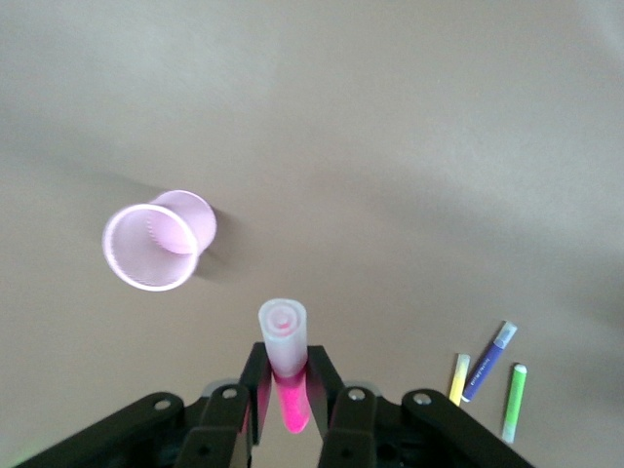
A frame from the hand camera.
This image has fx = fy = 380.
So how far away from us is the upright cup at pixel (157, 243) in this picture? In millimetres, please.
Answer:
Close to 463 mm.
Along the viewing direction, how far away is the spot at pixel (148, 26)? In millimetres, please.
Answer:
The spot at pixel (148, 26) sits about 398 mm away.
What's the front-to-back distance from the spot at pixel (85, 54) to the purple marker at pixel (487, 360), relative to the camera? In millimetres, please.
Answer:
119 mm, approximately.
Depth-wise, which is further back, the spot at pixel (191, 106) or the spot at pixel (384, 409)?
Answer:
Farther: the spot at pixel (191, 106)
